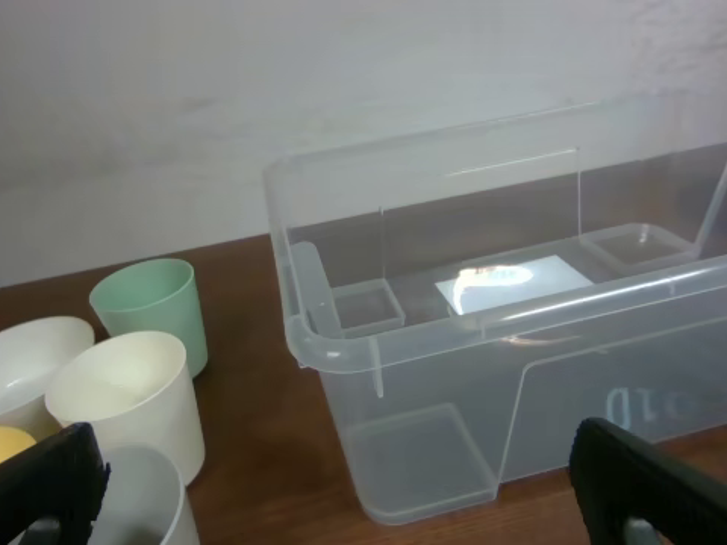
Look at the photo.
My fingers vs the container @ x=541, y=274: how far apart, left to right? I need it in centimeters. Tell me briefly.

Taken left-right from the claw, the container @ x=541, y=274 is located 18.1 centimeters right.

What's the approach-axis offset to the container @ x=541, y=274 from the fingertips? I need it in centimeters. Tell me briefly.

The approach depth from the fingertips to the container @ x=541, y=274 is about 33.1 centimeters.

